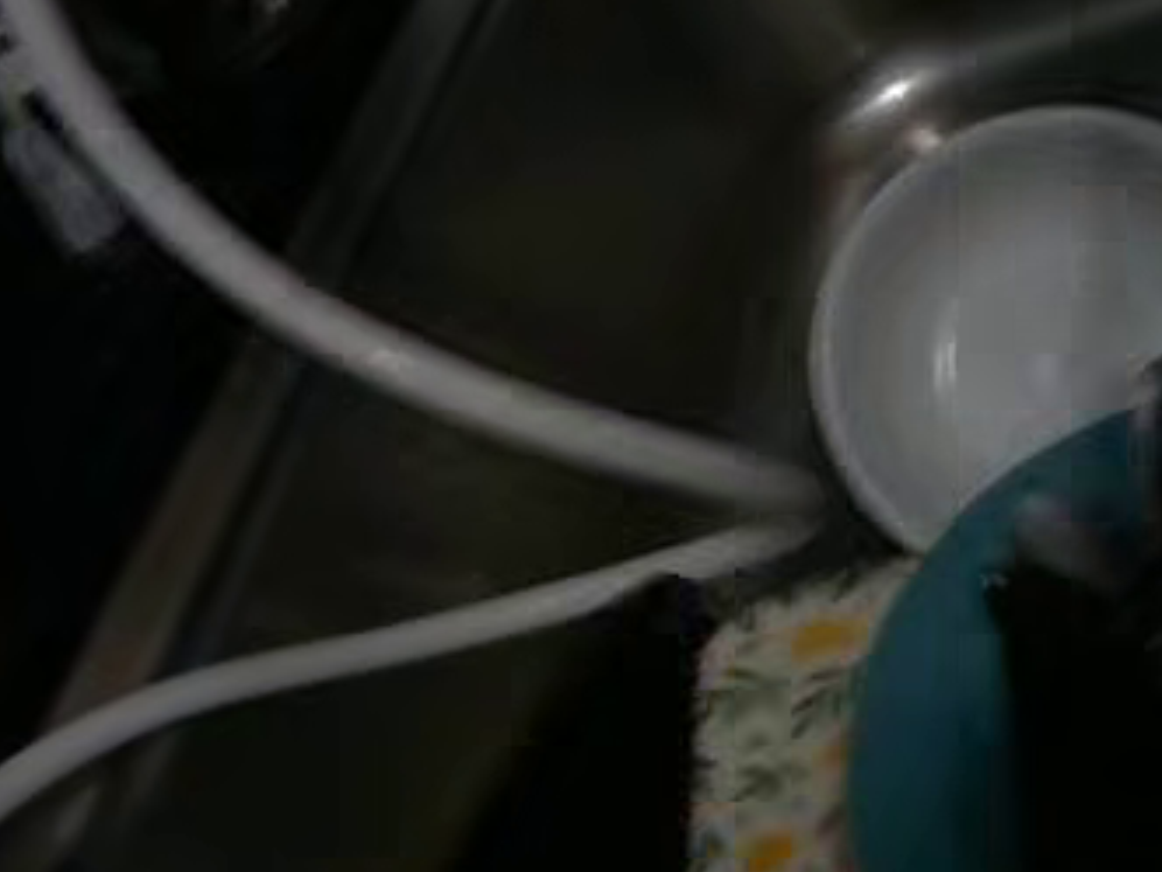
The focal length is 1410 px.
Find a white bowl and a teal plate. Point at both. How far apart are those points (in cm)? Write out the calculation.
White bowl: pixel (1062, 306), depth ≈ 44.5 cm
Teal plate: pixel (936, 723), depth ≈ 38.8 cm
Offset across the image ≈ 12.6 cm
Depth offset = 44.5 - 38.8 = 5.7 cm
Total distance = √(offset across the image² + depth offset²) = √(12.6² + 5.7²) = 13.8 cm
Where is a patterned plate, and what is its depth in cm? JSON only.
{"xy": [785, 810], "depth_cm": 40.3}
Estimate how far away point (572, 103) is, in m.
0.469
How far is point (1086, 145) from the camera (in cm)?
43.7
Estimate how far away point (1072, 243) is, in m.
0.445
